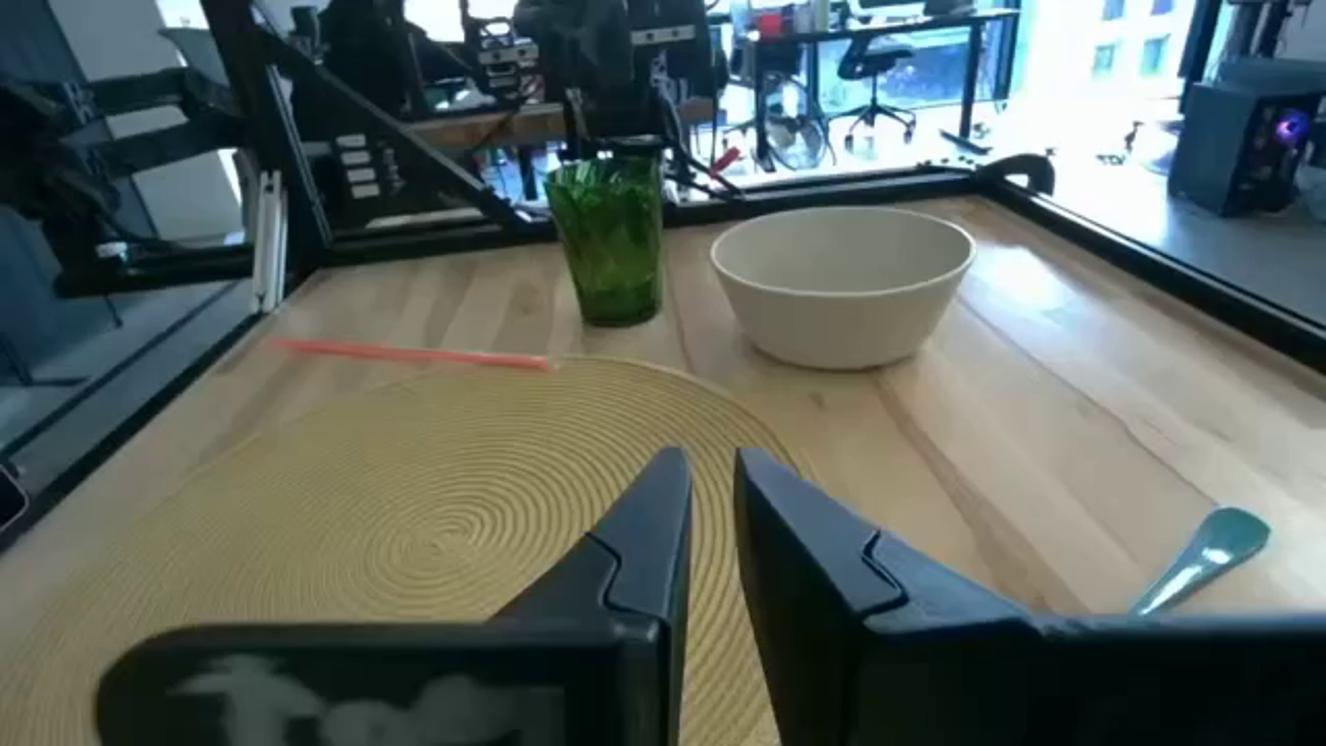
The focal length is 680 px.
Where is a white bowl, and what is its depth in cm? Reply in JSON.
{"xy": [840, 276], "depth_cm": 51.3}
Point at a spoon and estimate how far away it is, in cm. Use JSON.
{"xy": [1231, 535], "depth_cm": 28.0}
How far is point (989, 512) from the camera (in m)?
0.31
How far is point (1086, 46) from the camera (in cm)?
377.4
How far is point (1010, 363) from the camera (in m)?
0.42
